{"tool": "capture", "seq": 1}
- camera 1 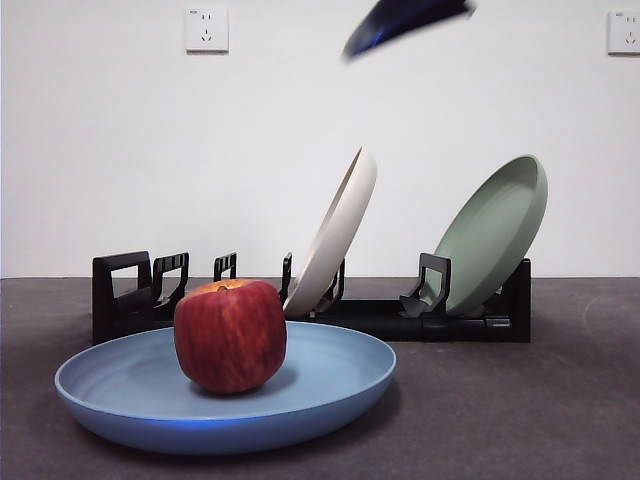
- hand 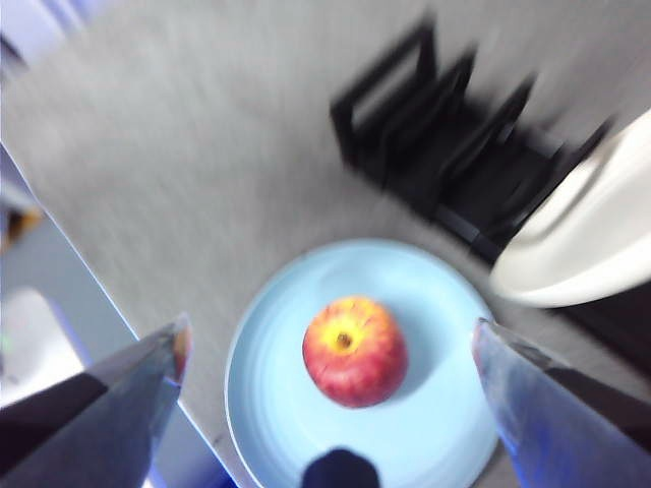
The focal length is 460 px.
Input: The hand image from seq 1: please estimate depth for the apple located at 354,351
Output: 0.289 m.
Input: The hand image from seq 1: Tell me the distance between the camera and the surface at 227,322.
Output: 0.390 m.
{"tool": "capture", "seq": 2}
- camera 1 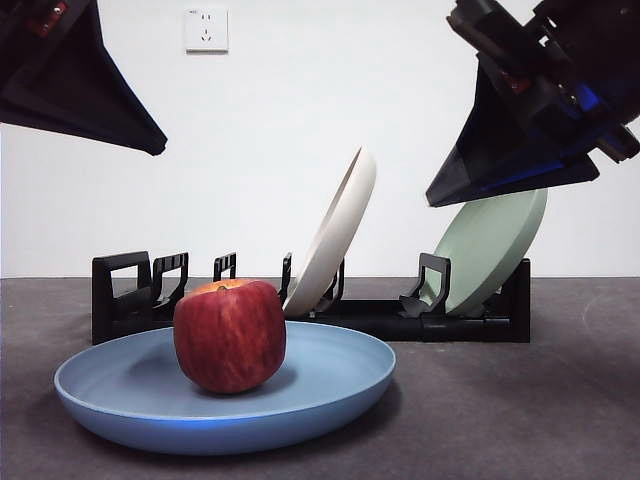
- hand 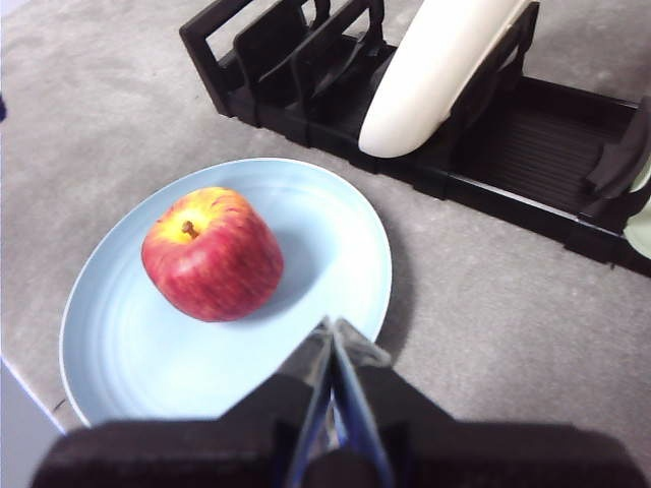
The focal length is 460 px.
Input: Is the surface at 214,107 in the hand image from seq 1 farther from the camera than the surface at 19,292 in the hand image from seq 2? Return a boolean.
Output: True
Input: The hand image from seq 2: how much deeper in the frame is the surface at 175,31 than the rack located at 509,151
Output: 0.191 m.
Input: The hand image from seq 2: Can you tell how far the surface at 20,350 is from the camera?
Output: 0.303 m.
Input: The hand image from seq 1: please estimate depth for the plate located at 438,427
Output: 0.323 m.
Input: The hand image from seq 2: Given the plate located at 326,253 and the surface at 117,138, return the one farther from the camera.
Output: The surface at 117,138.
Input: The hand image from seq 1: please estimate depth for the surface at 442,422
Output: 0.324 m.
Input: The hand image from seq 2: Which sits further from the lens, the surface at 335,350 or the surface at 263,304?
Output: The surface at 263,304.
